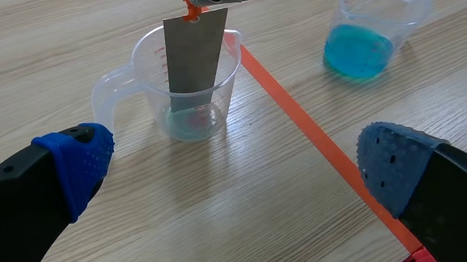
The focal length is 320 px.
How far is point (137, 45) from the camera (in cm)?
27.2
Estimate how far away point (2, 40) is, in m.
0.410
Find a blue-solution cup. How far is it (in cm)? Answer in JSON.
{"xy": [381, 8], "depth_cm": 36.8}
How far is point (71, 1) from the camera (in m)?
0.465
